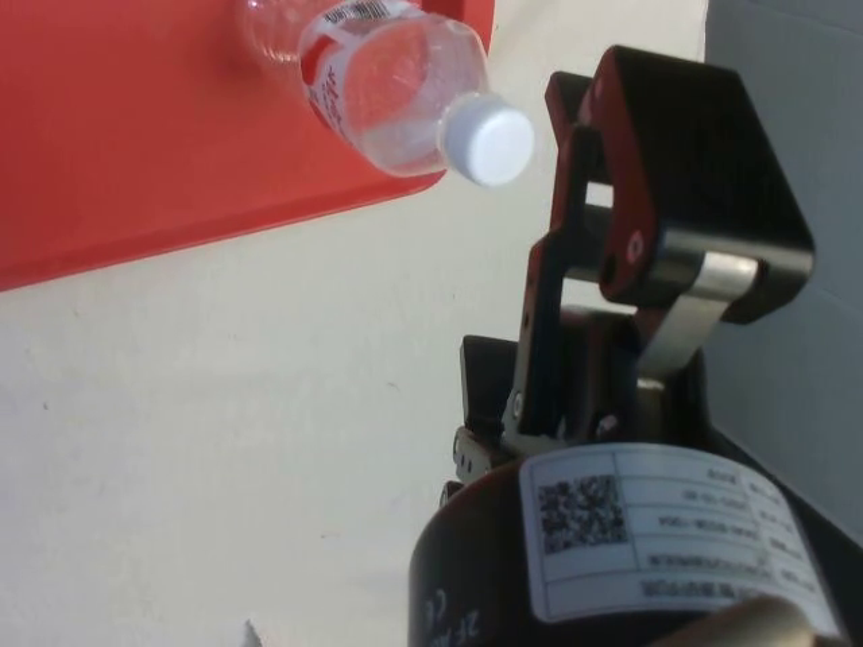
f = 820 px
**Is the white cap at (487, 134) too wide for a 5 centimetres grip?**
No

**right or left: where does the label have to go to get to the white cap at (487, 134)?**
Right

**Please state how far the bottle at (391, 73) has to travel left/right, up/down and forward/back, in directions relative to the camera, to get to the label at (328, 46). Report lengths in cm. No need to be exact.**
Left by 3 centimetres; up by 2 centimetres; forward by 2 centimetres

